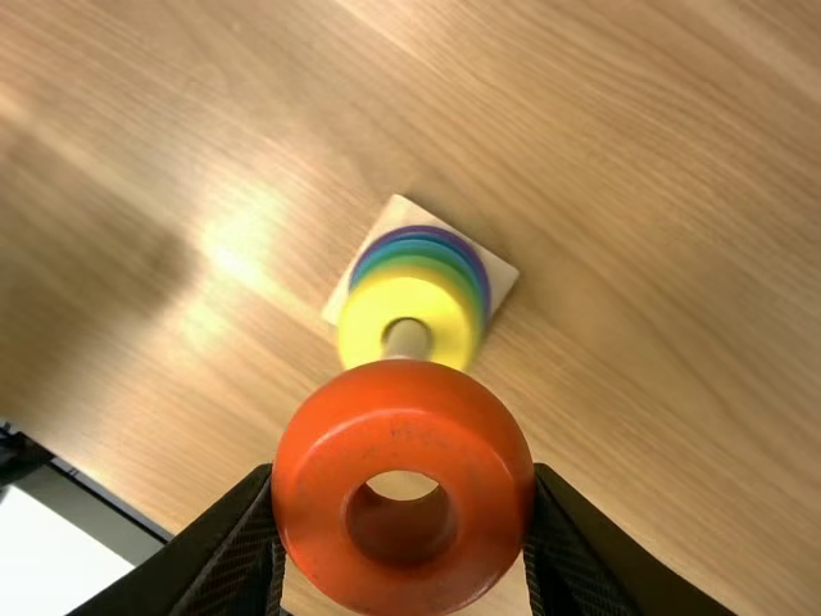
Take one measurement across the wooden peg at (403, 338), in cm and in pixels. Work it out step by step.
Real span: about 1.6 cm
Opposite edges: (384, 338), (433, 340)
Apparent span = sqrt((433 - 384)^2 + (340 - 338)^2) = 49 px
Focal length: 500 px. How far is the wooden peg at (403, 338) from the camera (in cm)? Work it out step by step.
Depth = focal length * real span / apparent span = 500 * 1.6 / 49 = 16.3 cm
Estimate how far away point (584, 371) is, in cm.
30.8
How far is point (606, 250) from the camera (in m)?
0.295
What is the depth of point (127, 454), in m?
0.330
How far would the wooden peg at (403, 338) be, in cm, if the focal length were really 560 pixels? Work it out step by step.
Depth = focal length * real span / apparent span = 560 * 1.6 / 49 = 18.3 cm
